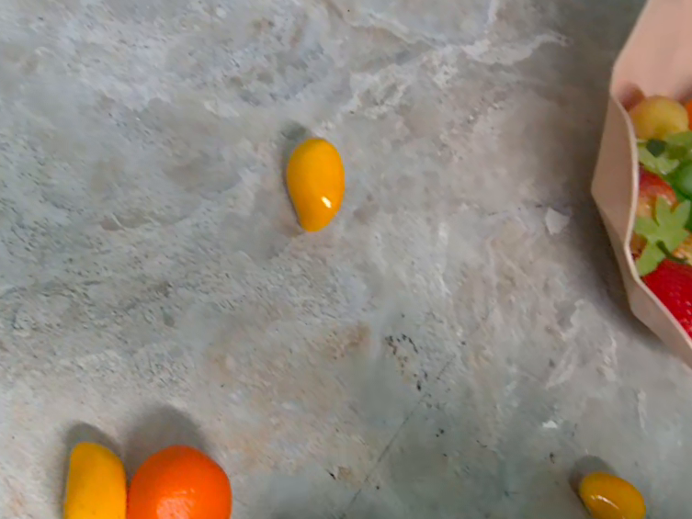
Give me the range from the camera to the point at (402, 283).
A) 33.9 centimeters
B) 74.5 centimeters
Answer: A) 33.9 centimeters
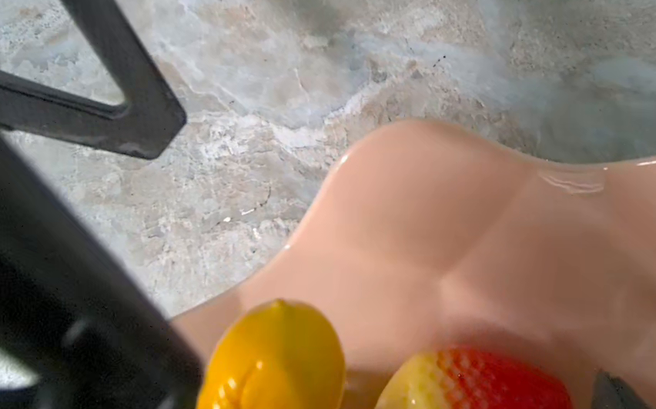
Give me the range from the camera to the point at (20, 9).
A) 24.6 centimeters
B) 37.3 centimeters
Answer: A) 24.6 centimeters
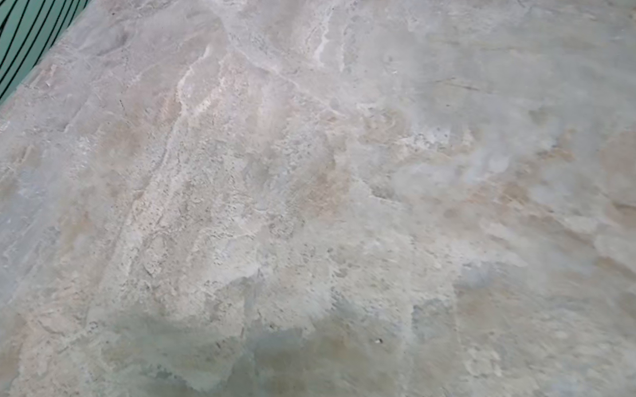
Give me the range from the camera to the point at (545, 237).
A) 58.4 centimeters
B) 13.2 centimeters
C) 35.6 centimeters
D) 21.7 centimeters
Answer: D) 21.7 centimeters
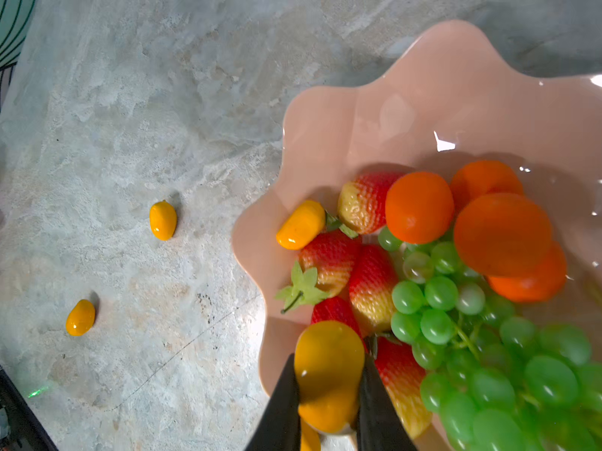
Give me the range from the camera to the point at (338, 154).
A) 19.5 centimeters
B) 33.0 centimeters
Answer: A) 19.5 centimeters
